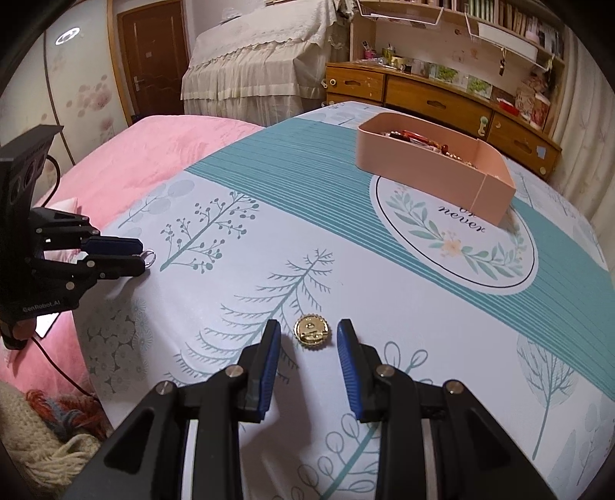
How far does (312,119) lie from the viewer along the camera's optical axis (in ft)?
1.200

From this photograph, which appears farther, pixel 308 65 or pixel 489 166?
pixel 308 65

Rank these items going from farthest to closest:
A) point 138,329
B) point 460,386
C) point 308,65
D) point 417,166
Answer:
point 308,65, point 417,166, point 138,329, point 460,386

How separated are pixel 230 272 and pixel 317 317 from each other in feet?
0.229

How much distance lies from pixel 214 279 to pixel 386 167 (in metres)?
0.196

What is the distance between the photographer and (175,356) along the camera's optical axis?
12.0cm

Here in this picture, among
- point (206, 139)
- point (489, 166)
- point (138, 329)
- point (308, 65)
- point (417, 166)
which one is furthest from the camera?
point (308, 65)

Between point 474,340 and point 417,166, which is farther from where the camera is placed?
point 417,166

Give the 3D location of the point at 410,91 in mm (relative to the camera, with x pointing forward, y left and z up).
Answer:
(748, -446, 758)

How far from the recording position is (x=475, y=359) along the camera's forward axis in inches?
4.36

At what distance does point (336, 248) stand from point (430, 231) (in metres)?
0.085

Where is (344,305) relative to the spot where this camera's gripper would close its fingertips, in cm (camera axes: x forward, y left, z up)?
(1.1, -2.1, 1.2)

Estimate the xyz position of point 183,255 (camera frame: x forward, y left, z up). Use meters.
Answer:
(0.171, 0.101, 0.008)

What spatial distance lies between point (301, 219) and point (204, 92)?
1.979m

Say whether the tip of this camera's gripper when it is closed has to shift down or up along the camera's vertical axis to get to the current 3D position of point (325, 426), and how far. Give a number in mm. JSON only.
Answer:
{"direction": "down", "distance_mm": 44}

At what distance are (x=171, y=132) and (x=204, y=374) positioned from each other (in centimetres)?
106.5

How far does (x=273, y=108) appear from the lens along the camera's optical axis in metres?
1.160

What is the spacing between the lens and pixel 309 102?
3.577ft

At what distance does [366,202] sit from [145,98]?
3339 mm

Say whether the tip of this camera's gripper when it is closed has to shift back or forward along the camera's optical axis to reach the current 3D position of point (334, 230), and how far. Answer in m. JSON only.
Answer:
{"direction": "forward", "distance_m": 0.052}

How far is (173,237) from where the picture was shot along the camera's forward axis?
0.608 feet

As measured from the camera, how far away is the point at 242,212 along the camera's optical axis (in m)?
0.199

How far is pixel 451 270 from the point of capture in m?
0.153

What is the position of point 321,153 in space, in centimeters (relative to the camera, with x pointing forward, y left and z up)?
(26.8, -1.6, 13.8)

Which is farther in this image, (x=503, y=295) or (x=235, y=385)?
(x=503, y=295)

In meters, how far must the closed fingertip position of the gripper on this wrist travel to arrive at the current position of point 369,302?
0.041

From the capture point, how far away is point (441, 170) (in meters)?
0.188
